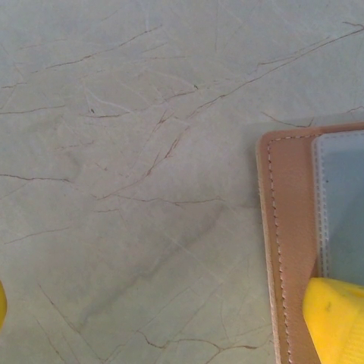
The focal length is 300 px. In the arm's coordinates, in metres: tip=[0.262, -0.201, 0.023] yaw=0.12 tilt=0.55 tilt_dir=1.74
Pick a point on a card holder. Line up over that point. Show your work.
Card holder: at (289, 250)
Where the gripper would land: (155, 288)
Error right in the picture ≈ 0.043 m
Error up in the picture ≈ 0.013 m
Picture right, in the arm's axes = (cos(yaw), sin(yaw)) = (cos(0.12), sin(0.12)) = (0.993, 0.120)
Picture up, in the arm's axes = (-sin(yaw), cos(yaw)) = (-0.120, 0.993)
Move = error right × picture right + error up × picture up = 0.043 × (0.993, 0.120) + 0.013 × (-0.120, 0.993) = (0.041, 0.018) m
New position = tip + move = (0.262, -0.201) + (0.041, 0.018) = (0.303, -0.183) m
Distance to move = √(0.041² + 0.018²) = 0.045 m
Lined up to begin with (within 0.02 m)? 0.045 ≥ 0.02, so no
